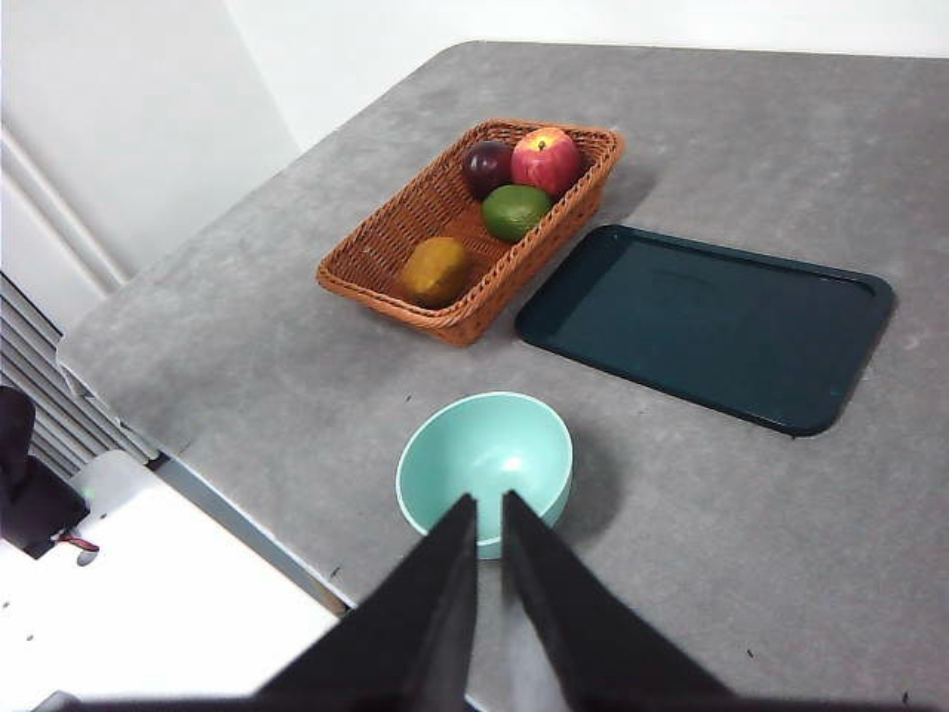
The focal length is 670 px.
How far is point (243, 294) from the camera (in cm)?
75.7
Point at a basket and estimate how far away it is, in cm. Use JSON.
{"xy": [364, 263], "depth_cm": 66.9}
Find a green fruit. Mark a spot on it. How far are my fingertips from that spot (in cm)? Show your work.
Where the fingertips would meet: at (491, 514), depth: about 12.3 cm
Green fruit: at (515, 212), depth: about 63.0 cm
Ahead = object depth - fingertip depth = 63.0 - 12.3 = 50.7 cm
Right of the fingertips: about 2.6 cm
Down from the fingertips: about -16.3 cm
Straight-line distance = sqrt(ahead^2 + right^2 + down^2) = sqrt(50.7^2 + 2.6^2 + (-16.3)^2) = 53.3 cm
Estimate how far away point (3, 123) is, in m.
1.249
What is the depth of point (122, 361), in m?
0.727
